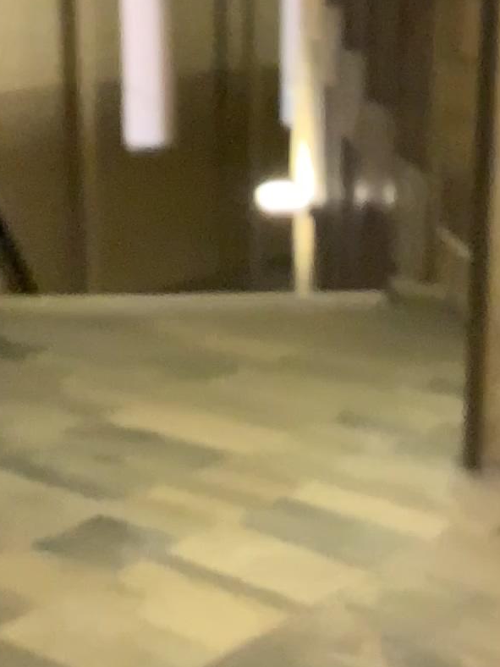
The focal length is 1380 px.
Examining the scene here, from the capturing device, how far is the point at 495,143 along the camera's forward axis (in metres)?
3.85

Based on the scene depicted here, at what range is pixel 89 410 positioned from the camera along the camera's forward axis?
4604 mm

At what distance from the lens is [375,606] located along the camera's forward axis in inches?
124

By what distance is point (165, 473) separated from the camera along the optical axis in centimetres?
399

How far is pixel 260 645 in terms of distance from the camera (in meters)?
2.96

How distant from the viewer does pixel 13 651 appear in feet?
9.56
